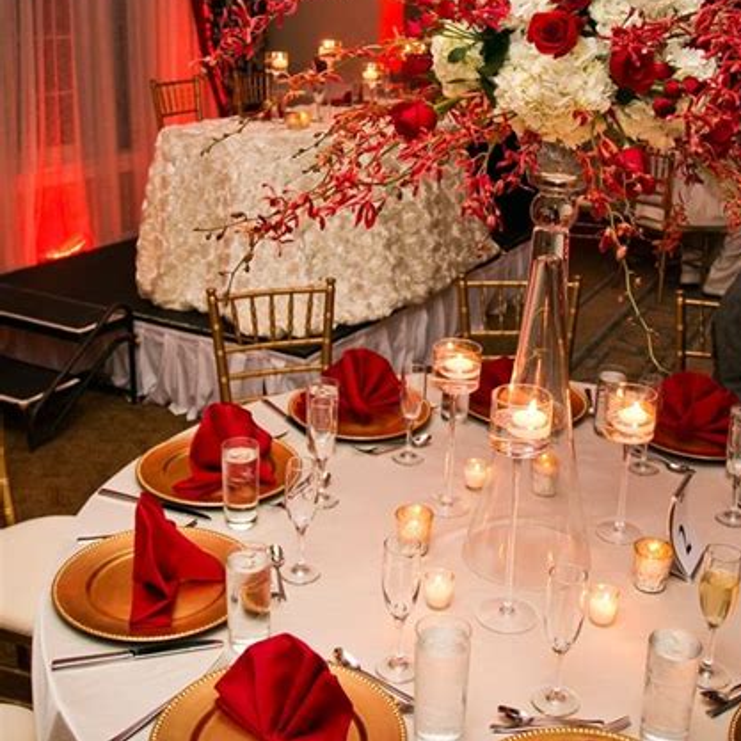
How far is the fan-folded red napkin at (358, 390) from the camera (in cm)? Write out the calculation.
Endpoints: (363, 347), (363, 425)
True span ~ 16.6 cm
Span in pixels = 425 - 347 = 78 px
Focal length ~ 1050 px
Depth = focal length * true span / span in pixels = 1050 * 16.6 / 78 = 223.5 cm
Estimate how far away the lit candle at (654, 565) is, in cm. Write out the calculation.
Endpoints: (652, 536), (652, 595)
True span ~ 9.3 cm
Span in pixels = 595 - 536 = 59 px
Depth = focal length * true span / span in pixels = 1050 * 9.3 / 59 = 165.5 cm
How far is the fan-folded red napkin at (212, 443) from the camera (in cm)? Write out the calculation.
Endpoints: (173, 485), (275, 484)
True span ~ 18.8 cm
Span in pixels = sqrt((275 - 173)**2 + (485 - 484)**2) = 102 px
Depth = focal length * true span / span in pixels = 1050 * 18.8 / 102 = 193.5 cm
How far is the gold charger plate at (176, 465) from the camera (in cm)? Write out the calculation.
Endpoints: (136, 462), (286, 481)
True span ~ 28.3 cm
Span in pixels = sqrt((286 - 136)**2 + (481 - 462)**2) = 151 px
Depth = focal length * true span / span in pixels = 1050 * 28.3 / 151 = 196.8 cm
